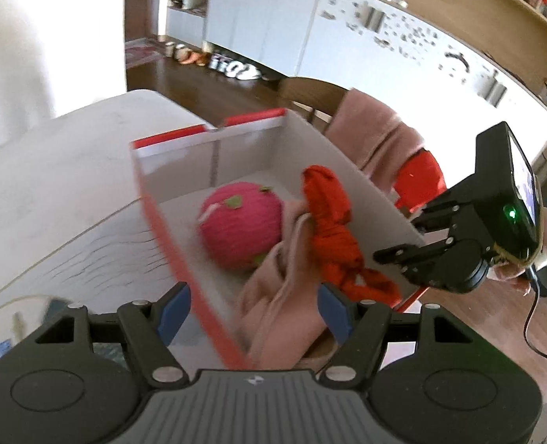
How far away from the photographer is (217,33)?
6.827 feet

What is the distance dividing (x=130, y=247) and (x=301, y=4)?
1.931 m

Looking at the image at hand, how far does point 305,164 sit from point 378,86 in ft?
5.093

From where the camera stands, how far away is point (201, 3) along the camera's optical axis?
2091 millimetres

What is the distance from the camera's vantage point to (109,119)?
17.61 inches

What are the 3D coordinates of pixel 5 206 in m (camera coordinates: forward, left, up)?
(0.292, 0.383, 0.021)

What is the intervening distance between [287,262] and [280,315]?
2.02 inches

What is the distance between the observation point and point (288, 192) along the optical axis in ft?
1.361

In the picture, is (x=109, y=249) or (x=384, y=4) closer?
(x=109, y=249)

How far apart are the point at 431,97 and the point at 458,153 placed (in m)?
0.368

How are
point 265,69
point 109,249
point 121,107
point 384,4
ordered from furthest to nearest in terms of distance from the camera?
point 265,69
point 384,4
point 121,107
point 109,249

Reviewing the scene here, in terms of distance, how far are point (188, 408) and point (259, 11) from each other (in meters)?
2.295

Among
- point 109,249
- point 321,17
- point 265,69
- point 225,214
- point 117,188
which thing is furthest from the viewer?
point 265,69

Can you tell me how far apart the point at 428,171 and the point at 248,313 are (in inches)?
19.25

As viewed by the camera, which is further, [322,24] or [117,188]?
[322,24]

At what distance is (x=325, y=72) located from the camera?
5.749 feet

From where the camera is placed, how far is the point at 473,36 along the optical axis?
1208 millimetres

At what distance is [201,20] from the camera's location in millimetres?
2083

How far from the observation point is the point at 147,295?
289mm

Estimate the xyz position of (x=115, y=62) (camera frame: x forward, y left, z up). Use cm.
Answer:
(102.5, 68.8, 70.5)

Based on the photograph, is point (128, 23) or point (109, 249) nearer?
point (109, 249)

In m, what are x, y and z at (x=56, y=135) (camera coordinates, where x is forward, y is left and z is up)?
(0.395, 0.375, 0.151)

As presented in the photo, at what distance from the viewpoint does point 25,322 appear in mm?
222
